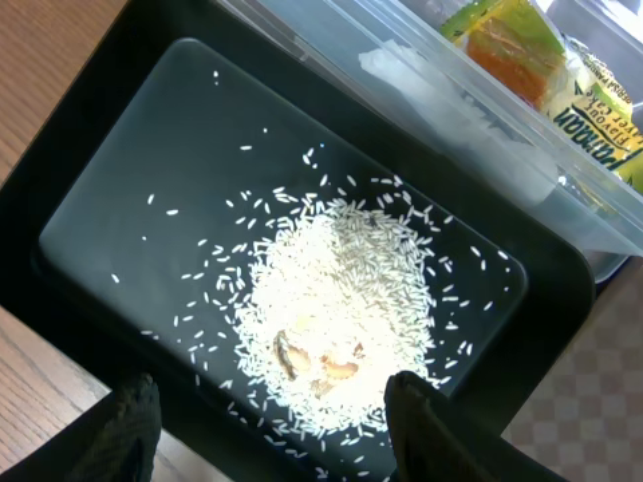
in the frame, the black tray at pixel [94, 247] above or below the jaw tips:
Above.
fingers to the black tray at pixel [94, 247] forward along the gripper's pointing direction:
158mm.
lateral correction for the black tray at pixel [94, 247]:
Left.
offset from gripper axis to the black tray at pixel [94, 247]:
Left: 102mm, down: 43mm.
